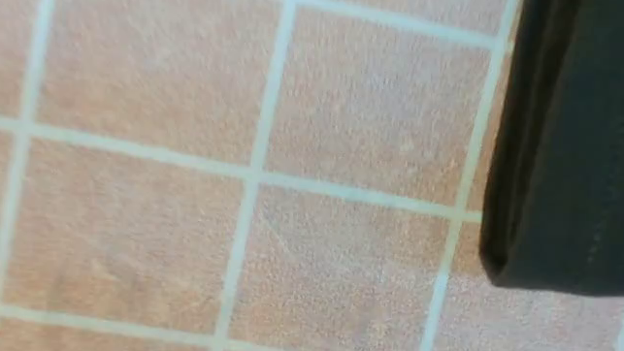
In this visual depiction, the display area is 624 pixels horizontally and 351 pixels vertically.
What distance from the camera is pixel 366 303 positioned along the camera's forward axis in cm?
19.9

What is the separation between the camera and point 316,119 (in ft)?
0.634

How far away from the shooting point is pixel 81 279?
19.3cm

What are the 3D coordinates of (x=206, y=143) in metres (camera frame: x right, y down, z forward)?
(-0.023, -0.007, 0.192)

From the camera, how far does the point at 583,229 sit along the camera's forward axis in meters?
0.195

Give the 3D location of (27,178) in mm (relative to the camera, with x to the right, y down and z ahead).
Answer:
(-59, 1, 189)

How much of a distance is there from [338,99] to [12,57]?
0.067 m

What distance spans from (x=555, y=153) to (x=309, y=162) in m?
0.055

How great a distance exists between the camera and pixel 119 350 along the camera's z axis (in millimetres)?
195

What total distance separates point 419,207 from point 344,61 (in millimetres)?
37

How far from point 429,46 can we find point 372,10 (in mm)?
15

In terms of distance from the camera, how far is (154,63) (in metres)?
0.189

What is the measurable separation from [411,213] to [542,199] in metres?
0.030

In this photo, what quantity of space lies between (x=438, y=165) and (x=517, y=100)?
0.023m

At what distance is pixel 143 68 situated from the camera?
0.189 meters

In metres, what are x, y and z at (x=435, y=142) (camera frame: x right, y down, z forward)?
(0.028, -0.008, 0.196)

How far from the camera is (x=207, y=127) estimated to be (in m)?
0.191

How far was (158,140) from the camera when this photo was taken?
0.626 feet
